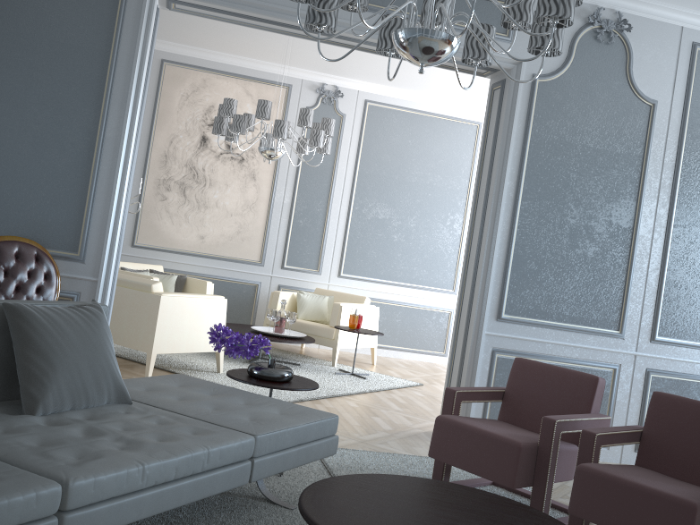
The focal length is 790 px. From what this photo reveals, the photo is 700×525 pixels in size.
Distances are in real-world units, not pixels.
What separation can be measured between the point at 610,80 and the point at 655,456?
2.40m

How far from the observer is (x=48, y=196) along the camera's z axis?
3.99m

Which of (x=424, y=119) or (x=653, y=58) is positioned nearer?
(x=653, y=58)

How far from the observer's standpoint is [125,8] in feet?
13.2

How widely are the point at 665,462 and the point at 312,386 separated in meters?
1.45

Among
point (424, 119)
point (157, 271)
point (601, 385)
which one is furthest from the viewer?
point (424, 119)

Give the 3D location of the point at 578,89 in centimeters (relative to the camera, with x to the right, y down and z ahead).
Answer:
(134, -101, 463)

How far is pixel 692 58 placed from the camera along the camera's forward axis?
4.79 metres

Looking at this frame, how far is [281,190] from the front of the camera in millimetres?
7915

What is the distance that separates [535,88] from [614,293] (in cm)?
130

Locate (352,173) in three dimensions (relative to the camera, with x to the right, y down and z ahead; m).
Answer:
(0.02, -0.91, 8.07)

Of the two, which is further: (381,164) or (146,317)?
(381,164)

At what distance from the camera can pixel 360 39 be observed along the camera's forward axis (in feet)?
14.4

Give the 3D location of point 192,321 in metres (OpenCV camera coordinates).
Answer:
(-1.07, 0.40, 5.38)

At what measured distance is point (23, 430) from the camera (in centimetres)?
219

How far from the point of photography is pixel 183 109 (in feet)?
25.1

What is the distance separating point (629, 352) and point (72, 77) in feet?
11.5

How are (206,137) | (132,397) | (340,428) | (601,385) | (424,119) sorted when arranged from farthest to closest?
(424,119) > (206,137) > (340,428) > (601,385) > (132,397)

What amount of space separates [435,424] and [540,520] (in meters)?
0.92

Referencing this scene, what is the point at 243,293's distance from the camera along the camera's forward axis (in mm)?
7877

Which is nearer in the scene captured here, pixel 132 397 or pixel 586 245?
pixel 132 397

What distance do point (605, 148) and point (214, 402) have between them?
2911mm

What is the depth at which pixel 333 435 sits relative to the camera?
308 centimetres
